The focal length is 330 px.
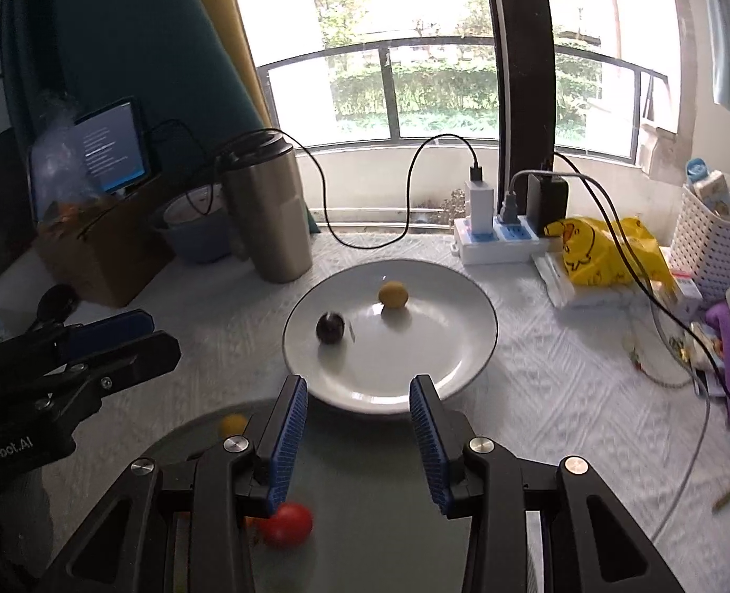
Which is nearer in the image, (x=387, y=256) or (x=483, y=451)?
(x=483, y=451)

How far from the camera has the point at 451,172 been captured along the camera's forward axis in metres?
1.677

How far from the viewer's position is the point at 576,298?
10.31 inches

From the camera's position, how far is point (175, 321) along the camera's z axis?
342mm

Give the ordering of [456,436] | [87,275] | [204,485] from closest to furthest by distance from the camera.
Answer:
1. [204,485]
2. [456,436]
3. [87,275]

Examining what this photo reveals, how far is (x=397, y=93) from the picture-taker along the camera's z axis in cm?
157.9

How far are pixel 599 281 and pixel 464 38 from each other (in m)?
1.741

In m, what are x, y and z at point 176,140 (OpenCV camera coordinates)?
(-0.326, -0.273, 0.449)

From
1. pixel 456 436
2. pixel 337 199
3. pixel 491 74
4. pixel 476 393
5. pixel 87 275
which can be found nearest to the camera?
pixel 456 436

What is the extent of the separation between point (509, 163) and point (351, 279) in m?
0.272

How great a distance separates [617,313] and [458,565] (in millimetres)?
271

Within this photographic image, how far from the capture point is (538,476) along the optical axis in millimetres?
68

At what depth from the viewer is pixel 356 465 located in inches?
7.69

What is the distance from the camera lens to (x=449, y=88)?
1.512m

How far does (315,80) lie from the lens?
5.190ft

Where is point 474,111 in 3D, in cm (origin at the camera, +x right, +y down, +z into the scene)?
(62.6, -104.8, 156.1)

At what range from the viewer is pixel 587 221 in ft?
0.887

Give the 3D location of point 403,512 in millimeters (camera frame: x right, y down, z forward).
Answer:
(24, 131, 166)

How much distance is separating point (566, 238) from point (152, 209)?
1.789ft

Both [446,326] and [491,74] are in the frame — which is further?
[491,74]

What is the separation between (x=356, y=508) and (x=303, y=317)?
17.1 cm

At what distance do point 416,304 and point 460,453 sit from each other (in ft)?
0.778

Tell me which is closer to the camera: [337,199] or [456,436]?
[456,436]
